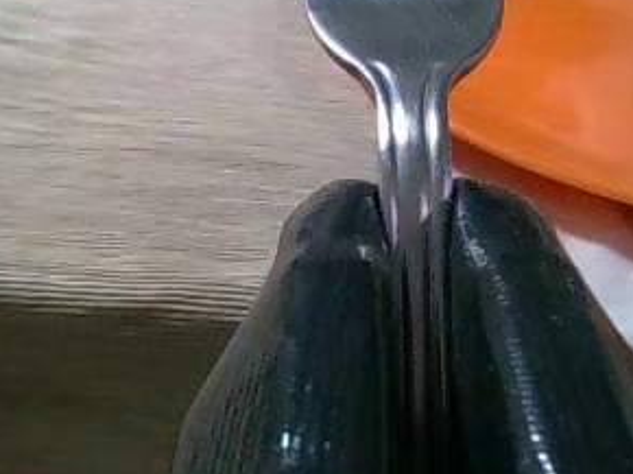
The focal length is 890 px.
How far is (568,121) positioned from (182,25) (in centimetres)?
14.0

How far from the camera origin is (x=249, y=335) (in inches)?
2.93

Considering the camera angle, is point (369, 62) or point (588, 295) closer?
point (588, 295)

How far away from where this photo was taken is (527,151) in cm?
22.9

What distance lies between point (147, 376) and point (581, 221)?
0.368 ft

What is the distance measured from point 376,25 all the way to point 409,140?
1.9cm

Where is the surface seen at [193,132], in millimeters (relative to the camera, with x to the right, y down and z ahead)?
(-34, -29, 247)

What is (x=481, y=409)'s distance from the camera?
65 mm

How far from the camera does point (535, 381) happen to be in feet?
0.208

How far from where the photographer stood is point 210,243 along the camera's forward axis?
0.670ft

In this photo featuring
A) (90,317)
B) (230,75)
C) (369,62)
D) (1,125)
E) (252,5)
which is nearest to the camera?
(369,62)

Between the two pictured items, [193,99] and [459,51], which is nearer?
[459,51]

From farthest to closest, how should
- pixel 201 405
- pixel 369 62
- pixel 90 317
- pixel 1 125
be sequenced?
pixel 1 125, pixel 90 317, pixel 369 62, pixel 201 405

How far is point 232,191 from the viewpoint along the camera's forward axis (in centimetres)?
22.3

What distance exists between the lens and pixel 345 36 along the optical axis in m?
0.112

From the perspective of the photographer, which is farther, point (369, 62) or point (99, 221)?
point (99, 221)

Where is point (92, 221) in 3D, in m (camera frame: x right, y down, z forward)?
(-0.052, -0.004, 0.207)

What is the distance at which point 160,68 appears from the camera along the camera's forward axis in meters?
0.280

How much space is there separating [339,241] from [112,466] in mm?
153

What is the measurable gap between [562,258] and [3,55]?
23.7 centimetres

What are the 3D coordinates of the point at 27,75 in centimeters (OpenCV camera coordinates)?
(-8.7, -4.9, 26.7)

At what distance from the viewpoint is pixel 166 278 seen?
193 mm
